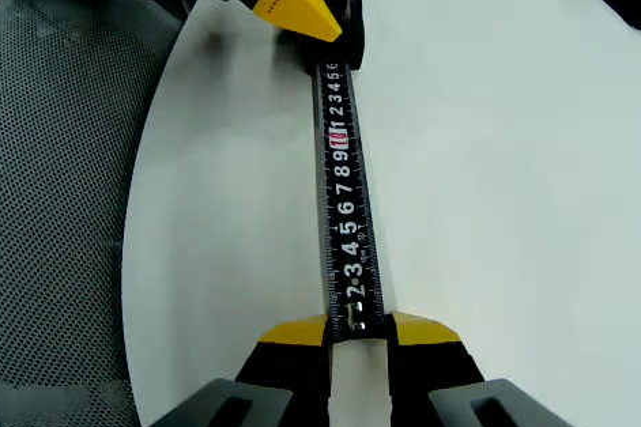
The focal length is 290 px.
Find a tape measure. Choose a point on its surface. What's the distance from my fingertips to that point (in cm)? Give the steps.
Where the fingertips would meet: pixel (360, 312), depth ≈ 12.5 cm
Tape measure: pixel (350, 267), depth ≈ 12.2 cm
Ahead = object depth − fingertip depth = 12.2 − 12.5 = -0.3 cm
Right of the fingertips ≈ -0.5 cm
Down from the fingertips ≈ -2.4 cm
Distance = √(ahead² + right² + down²) = √((-0.3)² + (-0.5)² + (-2.4)²) = 2.5 cm
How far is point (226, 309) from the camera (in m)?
0.129
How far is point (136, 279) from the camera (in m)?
0.137
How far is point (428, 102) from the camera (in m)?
0.172
